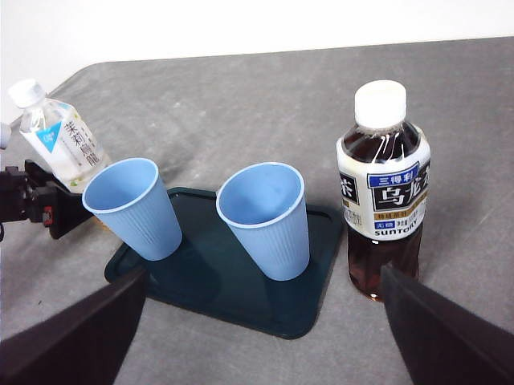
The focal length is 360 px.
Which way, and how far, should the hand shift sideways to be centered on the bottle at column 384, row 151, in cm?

7.7 centimeters right

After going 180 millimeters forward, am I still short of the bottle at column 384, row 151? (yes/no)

No

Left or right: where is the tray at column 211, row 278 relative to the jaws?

Left

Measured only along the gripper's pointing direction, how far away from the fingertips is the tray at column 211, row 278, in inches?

Roughly 9.5 inches

